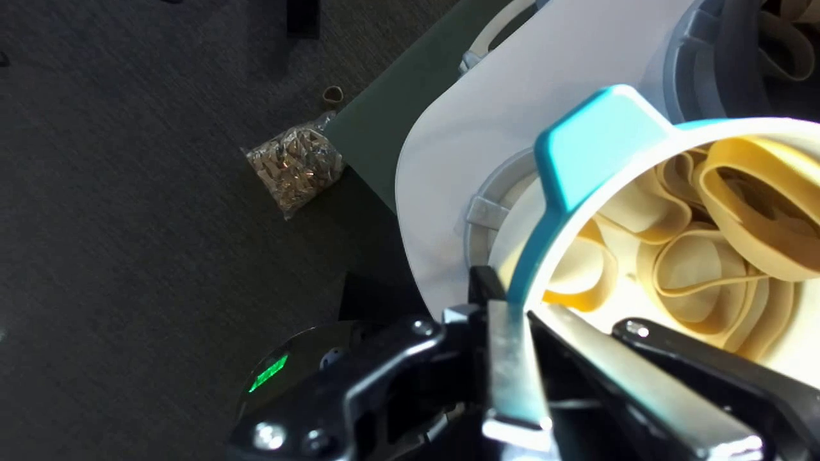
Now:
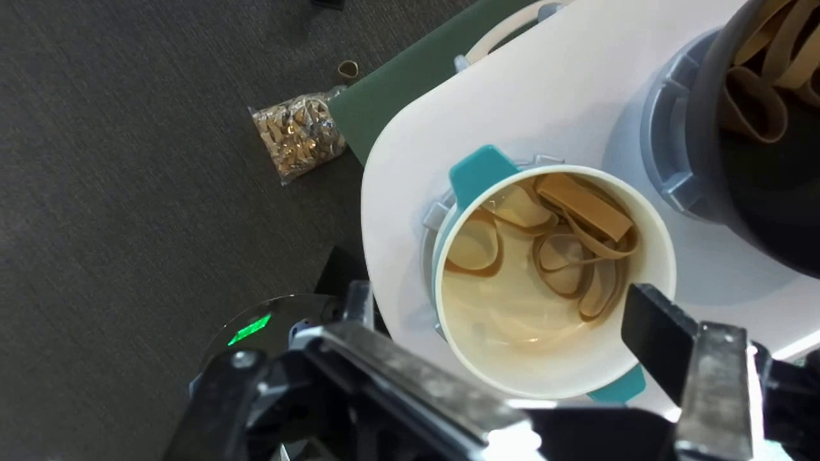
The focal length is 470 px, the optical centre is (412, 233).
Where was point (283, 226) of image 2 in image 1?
[293, 260]
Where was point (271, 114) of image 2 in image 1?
[265, 151]
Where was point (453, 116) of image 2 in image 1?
[477, 108]
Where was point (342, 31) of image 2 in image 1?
[321, 58]
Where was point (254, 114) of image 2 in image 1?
[247, 154]
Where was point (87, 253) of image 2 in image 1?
[100, 320]
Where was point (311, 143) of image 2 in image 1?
[309, 173]
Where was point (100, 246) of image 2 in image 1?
[112, 311]
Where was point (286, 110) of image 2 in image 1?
[278, 144]
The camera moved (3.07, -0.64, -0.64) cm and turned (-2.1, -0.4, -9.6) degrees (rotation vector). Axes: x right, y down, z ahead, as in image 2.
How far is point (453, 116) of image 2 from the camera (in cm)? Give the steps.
Match in image 1: (477, 108)
Lens distortion: small
Without the rotation = (477, 108) rotated by (2.1, 0.4, 9.6) degrees = (503, 102)
Shift in x = 503 - 453 = 50 px
Pixels from centre = 503 - 412 = 91 px
Depth = (focal length × move right - pixels from centre × move ahead) / shift = (470 × 3.07 - 91 × (-0.64)) / 50 = (1442.9 - (-58.24)) / 50 = 1501.14 / 50 = 30.0 cm
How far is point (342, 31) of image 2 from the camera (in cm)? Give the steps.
Match in image 1: (321, 58)
Lens distortion: small
Without the rotation = (321, 58) rotated by (2.1, 0.4, 9.6) degrees = (355, 26)
Shift in x = 355 - 342 = 13 px
Pixels from centre = 355 - 412 = -57 px
Depth = (focal length × move right - pixels from centre × move ahead) / shift = (470 × 3.07 - (-57) × (-0.64)) / 13 = (1442.9 - 36.48) / 13 = 1406.42 / 13 = 108.2 cm
